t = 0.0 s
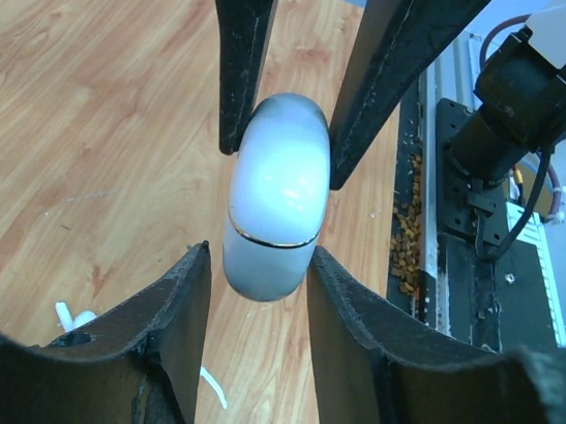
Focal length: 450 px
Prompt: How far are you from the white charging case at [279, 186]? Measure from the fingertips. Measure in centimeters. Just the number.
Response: 6.0

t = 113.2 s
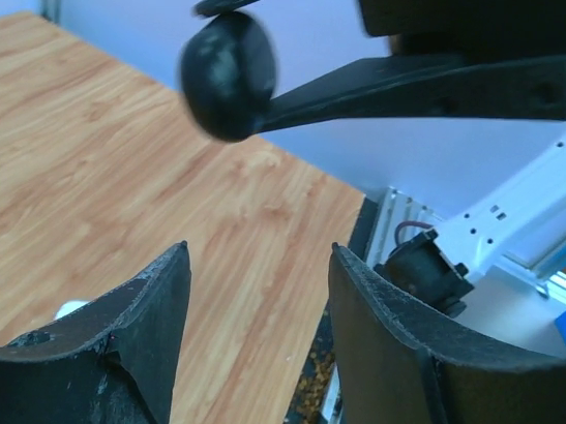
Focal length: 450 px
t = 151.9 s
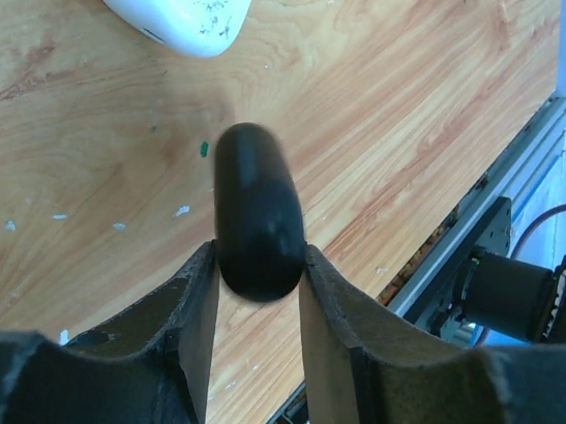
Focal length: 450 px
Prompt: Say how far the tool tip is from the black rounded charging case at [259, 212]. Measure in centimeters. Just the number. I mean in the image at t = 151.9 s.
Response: 3.5

